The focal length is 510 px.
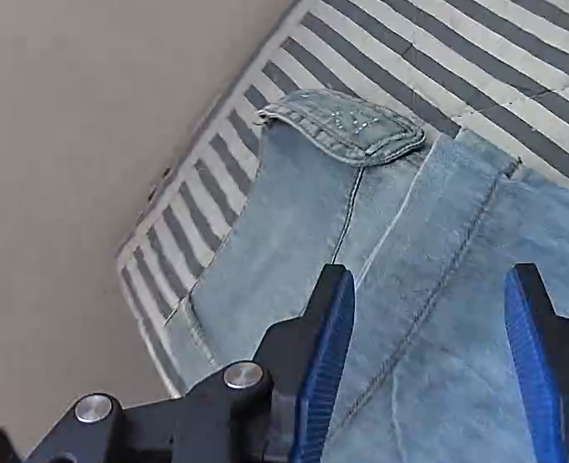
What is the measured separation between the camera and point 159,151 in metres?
0.39

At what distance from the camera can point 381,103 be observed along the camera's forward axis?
0.29 m

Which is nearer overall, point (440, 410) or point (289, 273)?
point (440, 410)

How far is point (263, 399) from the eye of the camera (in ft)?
0.27

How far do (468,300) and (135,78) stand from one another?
0.871 feet

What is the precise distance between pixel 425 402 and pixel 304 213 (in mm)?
113

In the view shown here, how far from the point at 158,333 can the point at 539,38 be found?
0.32 m

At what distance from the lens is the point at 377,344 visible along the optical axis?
0.23 m

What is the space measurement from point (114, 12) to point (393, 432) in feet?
0.96

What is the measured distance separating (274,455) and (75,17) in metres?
0.30

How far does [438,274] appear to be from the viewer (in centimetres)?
21.1

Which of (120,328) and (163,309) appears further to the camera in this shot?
(120,328)

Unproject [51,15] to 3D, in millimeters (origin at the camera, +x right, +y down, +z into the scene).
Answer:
(-155, -124, 281)

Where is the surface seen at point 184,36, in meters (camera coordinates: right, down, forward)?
(-0.076, -0.132, 0.340)

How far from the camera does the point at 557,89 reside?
0.23 m

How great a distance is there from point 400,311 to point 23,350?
375mm

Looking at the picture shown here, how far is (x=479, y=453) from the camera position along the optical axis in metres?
0.20

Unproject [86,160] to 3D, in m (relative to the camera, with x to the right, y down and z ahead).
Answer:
(-0.150, -0.046, 0.362)

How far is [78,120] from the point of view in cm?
34.0

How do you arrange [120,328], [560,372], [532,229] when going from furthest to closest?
[120,328] > [532,229] > [560,372]

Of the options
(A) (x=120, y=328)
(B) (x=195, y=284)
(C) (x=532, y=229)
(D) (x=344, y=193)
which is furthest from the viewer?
(A) (x=120, y=328)

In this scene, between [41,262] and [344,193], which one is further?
[41,262]

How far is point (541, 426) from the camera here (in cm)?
7.0
